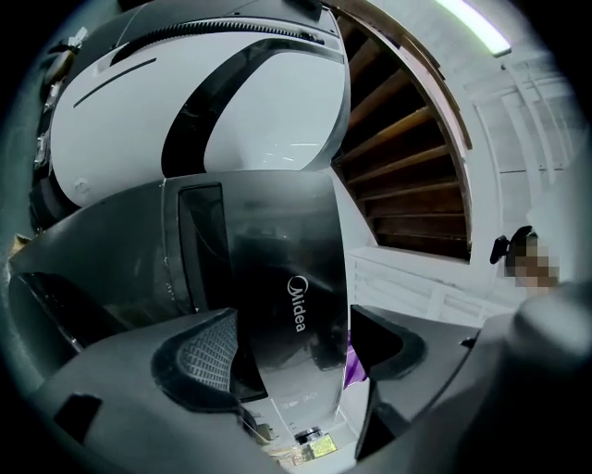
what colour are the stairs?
the stairs are brown.
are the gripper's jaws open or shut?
open
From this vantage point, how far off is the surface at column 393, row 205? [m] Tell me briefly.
Depth: 1.346 metres.
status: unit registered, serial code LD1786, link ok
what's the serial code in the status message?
LD1786
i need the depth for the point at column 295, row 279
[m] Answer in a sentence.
The depth is 0.097 metres.
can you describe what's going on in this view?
it's a wide fisheye view past a gripper, with a glossy black midea appliance in the middle and a big white one with a black band behind it. there's a wooden staircase to the right, and a person with a blurred-out face is near the right edge. a bright strip light is on overhead.
